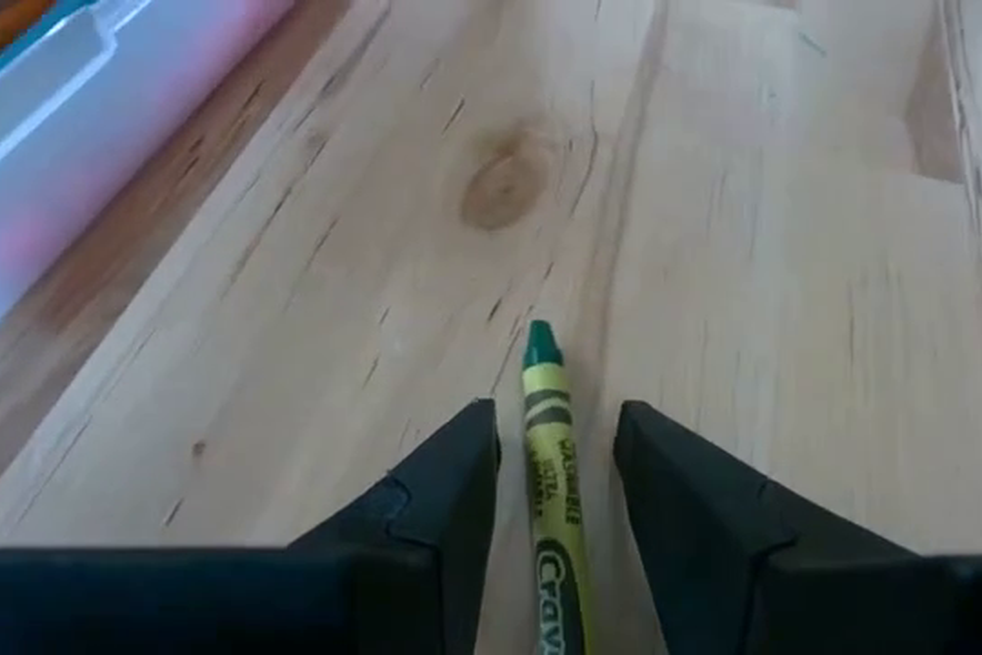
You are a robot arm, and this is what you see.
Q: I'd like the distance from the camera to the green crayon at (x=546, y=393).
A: 11.2 cm.
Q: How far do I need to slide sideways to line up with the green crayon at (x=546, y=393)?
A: Left 0.4 cm.
